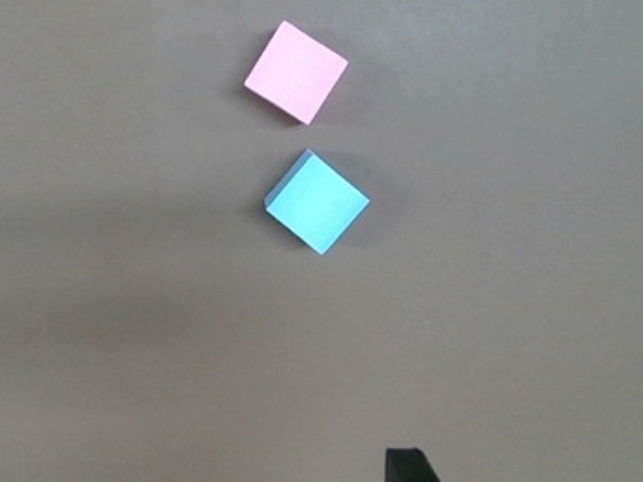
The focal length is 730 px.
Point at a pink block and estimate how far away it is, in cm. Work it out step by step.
Pixel: (297, 70)
Edges: (264, 53), (327, 93)
Size in the image = √((327 − 264)² + (93 − 53)²) = 75 px
Real size ≈ 6.0 cm
Depth = focal length × real size / size in the image = 730 × 6.0 / 75 = 58.4 cm
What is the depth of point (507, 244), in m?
0.642
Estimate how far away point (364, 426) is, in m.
0.675
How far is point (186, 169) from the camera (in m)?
0.649
